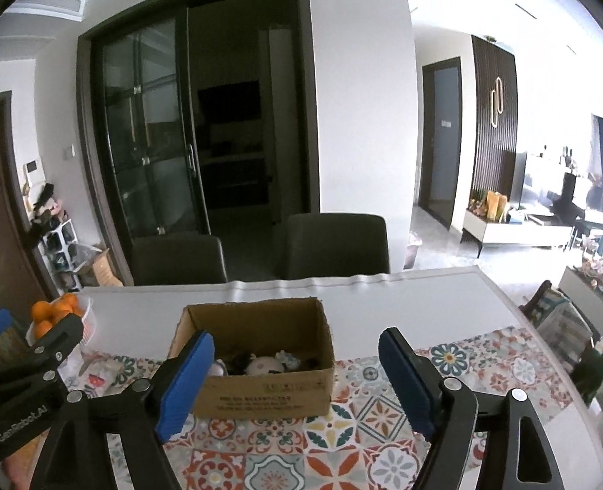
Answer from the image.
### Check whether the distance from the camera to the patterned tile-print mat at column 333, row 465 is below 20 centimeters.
no

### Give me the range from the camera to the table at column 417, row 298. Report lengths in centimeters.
about 63.0 centimeters

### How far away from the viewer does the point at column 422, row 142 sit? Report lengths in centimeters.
about 318.7 centimeters

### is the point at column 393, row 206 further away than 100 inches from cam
no

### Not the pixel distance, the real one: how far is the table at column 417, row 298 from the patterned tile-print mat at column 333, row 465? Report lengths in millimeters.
about 476 millimeters

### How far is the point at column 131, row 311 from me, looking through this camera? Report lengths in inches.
about 24.2 inches

